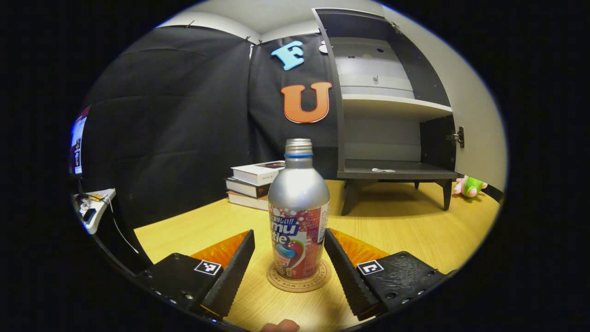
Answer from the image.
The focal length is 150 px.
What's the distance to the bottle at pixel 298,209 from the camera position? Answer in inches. Approx. 4.6 in
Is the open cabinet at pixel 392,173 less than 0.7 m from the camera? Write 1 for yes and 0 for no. 1
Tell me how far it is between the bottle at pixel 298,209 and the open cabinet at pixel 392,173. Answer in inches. Approx. 12.3 in
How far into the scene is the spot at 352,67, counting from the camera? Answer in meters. Approx. 0.483 m
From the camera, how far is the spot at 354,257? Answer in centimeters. Approx. 8.7 cm
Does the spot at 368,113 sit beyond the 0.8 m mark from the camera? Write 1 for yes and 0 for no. 0
